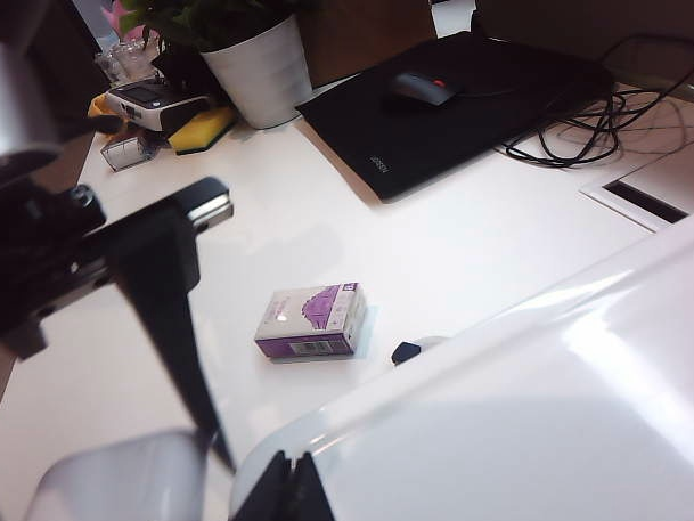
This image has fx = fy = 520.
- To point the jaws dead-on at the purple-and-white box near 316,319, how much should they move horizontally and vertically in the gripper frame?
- 0.017 m left, 0.150 m down.
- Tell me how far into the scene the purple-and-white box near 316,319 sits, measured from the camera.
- 0.385 m.
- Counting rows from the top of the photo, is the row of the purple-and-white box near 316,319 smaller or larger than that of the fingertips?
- Smaller.
